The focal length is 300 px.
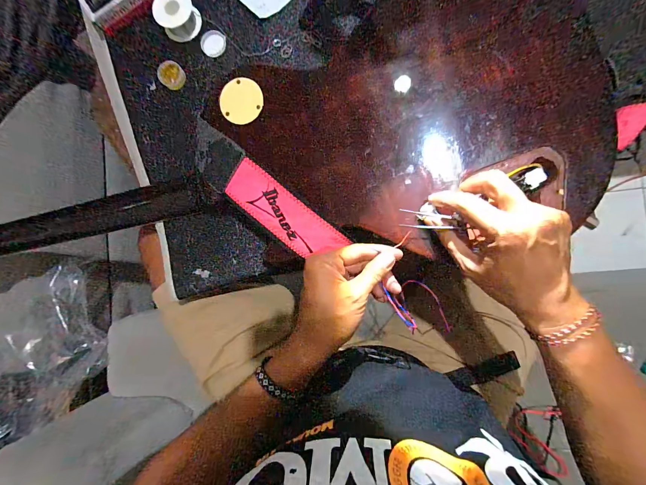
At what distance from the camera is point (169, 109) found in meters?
0.418

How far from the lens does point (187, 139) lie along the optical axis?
417 mm

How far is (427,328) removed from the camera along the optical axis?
471mm

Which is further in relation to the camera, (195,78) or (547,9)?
(195,78)

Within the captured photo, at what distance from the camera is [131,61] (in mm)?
417

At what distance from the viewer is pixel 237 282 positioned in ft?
1.328

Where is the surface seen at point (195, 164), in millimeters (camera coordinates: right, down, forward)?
(-178, -108, 418)

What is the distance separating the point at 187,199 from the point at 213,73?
17.8 cm

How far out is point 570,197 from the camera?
30.5 centimetres

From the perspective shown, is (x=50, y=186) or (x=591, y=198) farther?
(x=50, y=186)

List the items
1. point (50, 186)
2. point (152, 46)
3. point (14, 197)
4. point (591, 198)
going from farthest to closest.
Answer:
point (50, 186)
point (14, 197)
point (152, 46)
point (591, 198)

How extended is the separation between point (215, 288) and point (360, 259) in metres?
0.206

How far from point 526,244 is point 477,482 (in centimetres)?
17.2

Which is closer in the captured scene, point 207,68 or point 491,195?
point 491,195

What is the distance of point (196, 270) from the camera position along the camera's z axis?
0.394 m

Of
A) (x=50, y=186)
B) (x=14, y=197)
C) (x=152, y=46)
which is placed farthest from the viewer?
(x=50, y=186)

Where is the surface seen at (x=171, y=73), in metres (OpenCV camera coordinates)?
(-0.207, -0.231, 0.411)

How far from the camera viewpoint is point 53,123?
0.622 m

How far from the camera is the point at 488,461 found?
0.217 meters

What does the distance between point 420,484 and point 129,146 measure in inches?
19.74

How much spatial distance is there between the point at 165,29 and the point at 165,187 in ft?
0.700

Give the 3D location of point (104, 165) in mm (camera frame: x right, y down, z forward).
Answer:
(-553, -194, 761)

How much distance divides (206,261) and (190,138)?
0.173 metres
